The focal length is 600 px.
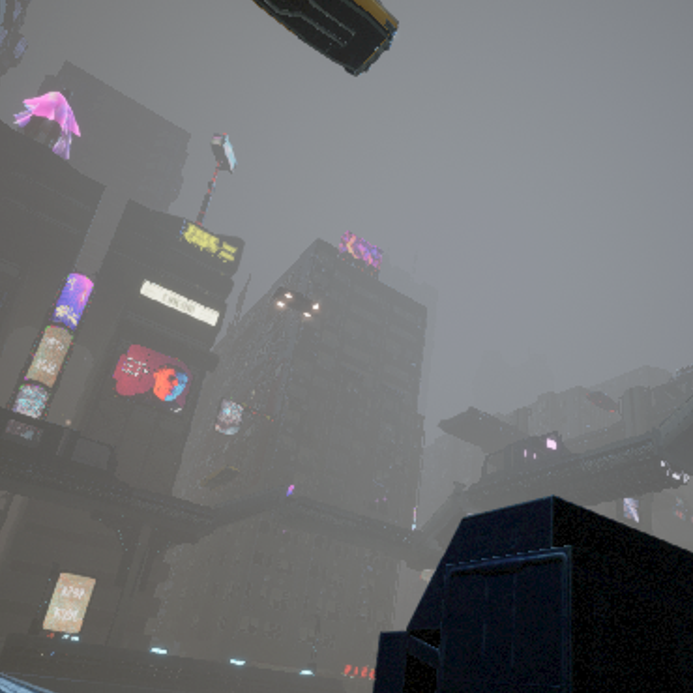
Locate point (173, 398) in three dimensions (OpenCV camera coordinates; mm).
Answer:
(-15575, 5153, 56296)

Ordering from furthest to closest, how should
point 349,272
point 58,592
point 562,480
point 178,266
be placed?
point 349,272
point 178,266
point 58,592
point 562,480

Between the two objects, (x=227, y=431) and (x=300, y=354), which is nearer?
(x=300, y=354)

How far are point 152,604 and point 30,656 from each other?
47.3 ft

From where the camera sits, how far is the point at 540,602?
11.3 ft

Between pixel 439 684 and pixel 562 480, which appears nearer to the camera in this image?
pixel 439 684

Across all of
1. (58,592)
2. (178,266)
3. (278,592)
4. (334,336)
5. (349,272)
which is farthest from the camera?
(349,272)

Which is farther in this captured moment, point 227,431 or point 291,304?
point 227,431

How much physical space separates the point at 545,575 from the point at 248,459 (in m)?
61.5

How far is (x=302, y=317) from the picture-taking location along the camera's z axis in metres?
68.8

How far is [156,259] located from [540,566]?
2500 inches

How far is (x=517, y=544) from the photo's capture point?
3827 millimetres

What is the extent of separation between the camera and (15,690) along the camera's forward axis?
12.7 meters

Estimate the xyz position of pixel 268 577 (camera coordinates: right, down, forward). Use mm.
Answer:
(-7122, 21798, 54221)

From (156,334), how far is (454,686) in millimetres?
58723

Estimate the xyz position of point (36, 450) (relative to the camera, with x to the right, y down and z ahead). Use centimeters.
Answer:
(-2030, 722, 4105)

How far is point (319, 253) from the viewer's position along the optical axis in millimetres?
73987

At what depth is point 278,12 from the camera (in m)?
13.4

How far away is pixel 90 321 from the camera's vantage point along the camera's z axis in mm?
67963

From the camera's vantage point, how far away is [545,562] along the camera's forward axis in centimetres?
354

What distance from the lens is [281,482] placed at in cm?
5925

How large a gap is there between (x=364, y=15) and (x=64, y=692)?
130 feet

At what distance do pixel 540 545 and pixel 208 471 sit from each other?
76257 mm
